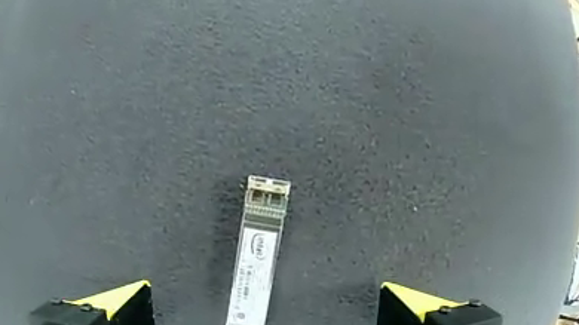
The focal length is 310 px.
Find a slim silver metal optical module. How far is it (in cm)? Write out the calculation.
Pixel: (267, 195)
Edge pixels: (237, 252), (274, 258)
Size in the image = √((274 - 237)² + (258 - 252)²) = 37 px
Actual size ≈ 1.2 cm
Distance = focal length · actual size / size in the image = 310 · 1.2 / 37 = 10.1 cm
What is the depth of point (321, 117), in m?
0.113
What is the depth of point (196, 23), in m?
0.116
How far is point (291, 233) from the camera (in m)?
0.111
